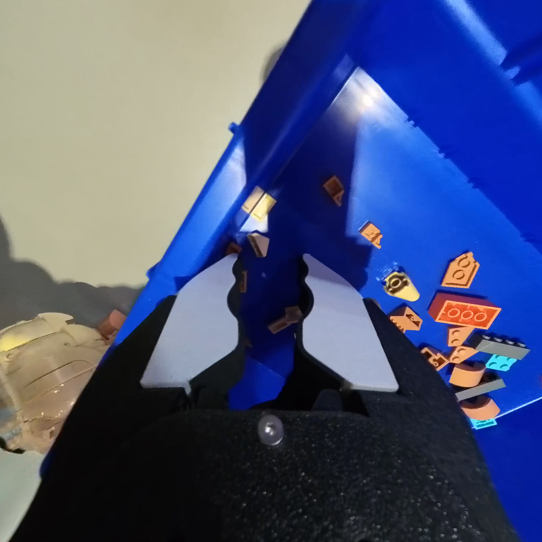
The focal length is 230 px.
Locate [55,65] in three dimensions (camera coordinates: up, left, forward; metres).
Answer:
(0.106, 0.111, 0.117)

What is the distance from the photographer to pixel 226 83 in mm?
114

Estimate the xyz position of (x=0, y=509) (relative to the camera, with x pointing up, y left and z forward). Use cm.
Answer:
(-58.6, 66.4, 55.8)

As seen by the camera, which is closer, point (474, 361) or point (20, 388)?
point (20, 388)

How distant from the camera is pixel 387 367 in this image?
0.223 ft

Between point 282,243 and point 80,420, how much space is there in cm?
11.7

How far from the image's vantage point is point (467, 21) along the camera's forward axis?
6.1 cm

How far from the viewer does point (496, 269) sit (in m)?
0.138

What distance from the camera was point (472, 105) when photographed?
8.0cm

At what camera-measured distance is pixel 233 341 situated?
0.075 m

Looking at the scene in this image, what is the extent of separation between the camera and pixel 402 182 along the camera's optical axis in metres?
0.123

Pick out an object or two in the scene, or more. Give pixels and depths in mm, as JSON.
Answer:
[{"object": "blue bin", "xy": [410, 190], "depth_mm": 124}, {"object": "tan built model", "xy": [44, 375], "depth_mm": 125}]

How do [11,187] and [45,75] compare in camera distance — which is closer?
[45,75]

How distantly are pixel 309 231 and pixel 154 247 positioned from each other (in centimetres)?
10.6

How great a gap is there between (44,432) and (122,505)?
14.5cm

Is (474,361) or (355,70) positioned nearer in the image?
(355,70)

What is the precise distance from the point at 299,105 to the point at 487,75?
0.057m

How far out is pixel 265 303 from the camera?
164 mm
